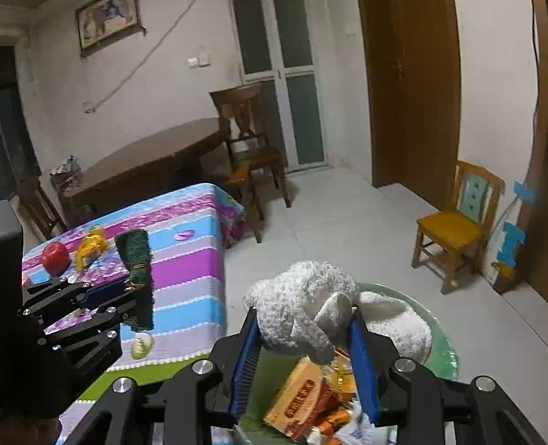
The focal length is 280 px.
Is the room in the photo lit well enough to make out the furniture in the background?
Yes, the room is lit well enough for the background furniture to be clearly visible.
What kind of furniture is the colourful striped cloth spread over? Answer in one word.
Table
Does the dark wooden table @ [147, 155] fall at a range of less than 0.6 m from the camera?
no
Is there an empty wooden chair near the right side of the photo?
Yes, an empty wooden chair stands near the right side.
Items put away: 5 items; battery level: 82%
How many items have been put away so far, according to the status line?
The status line says 5 items have been put away.
